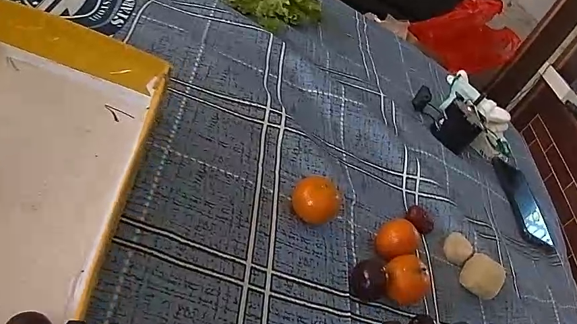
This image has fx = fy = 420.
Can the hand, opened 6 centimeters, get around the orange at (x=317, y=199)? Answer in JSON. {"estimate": true}
